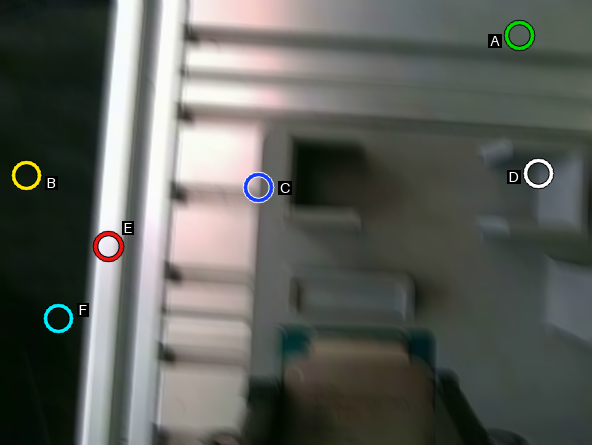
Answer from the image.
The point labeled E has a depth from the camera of 0.273m.
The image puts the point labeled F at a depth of 1.148m.
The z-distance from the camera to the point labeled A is 0.259m.
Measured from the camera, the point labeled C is 0.262m away.
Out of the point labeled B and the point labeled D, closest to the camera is the point labeled D.
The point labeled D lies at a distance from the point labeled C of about 0.135m.
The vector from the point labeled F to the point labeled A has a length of 1.114m.
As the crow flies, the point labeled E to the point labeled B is 1.008m.
